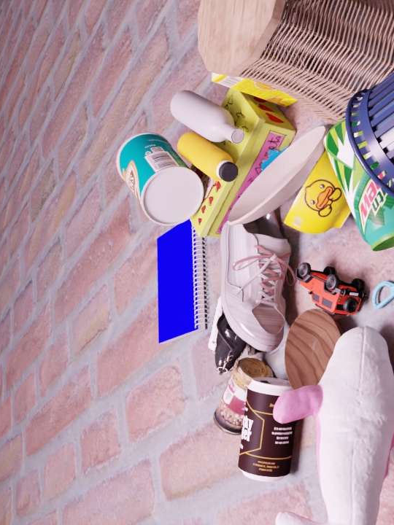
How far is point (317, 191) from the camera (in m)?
0.812
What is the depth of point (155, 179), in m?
1.026
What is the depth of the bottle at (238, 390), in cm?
98.7
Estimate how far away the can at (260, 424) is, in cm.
91.3
